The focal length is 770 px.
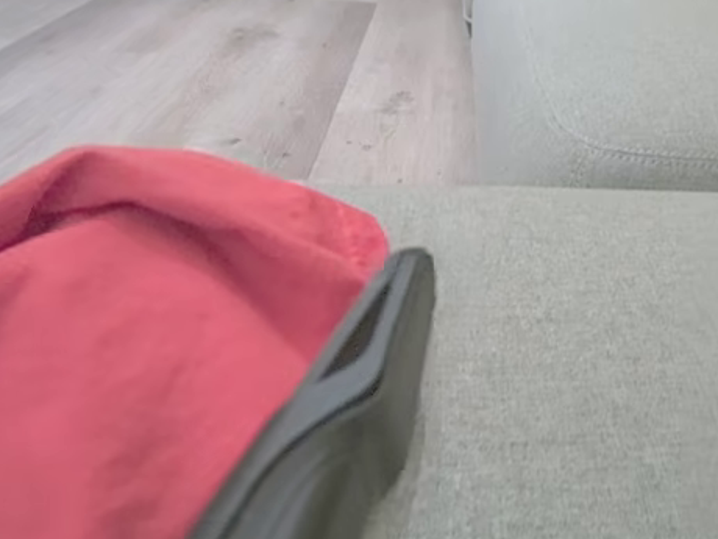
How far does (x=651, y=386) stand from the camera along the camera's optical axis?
0.798 ft

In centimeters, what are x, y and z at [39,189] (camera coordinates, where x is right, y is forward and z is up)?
(-8.2, 23.2, 2.2)

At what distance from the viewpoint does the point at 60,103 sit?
1.573 meters

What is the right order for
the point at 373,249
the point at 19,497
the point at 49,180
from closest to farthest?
the point at 19,497 < the point at 49,180 < the point at 373,249

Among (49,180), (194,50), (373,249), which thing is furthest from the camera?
(194,50)

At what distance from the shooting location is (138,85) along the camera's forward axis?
5.473ft

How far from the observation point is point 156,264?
225 millimetres

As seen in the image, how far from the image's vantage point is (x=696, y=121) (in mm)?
553

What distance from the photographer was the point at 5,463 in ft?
0.617

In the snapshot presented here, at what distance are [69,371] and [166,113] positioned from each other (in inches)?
55.05

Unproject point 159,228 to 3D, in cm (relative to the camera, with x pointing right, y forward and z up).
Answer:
(-5.3, 23.4, 1.2)

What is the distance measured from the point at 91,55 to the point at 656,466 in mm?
1811

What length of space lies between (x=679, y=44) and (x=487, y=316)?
51.8 centimetres

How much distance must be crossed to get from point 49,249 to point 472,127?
1299mm

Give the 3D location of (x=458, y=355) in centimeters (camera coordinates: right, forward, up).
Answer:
(3.4, 26.8, -3.0)

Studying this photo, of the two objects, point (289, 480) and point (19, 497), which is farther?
point (19, 497)

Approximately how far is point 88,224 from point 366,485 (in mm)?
167

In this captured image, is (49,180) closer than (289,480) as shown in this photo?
No

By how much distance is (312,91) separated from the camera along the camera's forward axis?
162.7cm

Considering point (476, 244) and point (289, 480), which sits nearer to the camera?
point (289, 480)

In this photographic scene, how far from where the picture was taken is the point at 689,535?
19.4 centimetres

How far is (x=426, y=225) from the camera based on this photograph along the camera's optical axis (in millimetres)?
359

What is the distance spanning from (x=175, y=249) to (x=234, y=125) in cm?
128.3
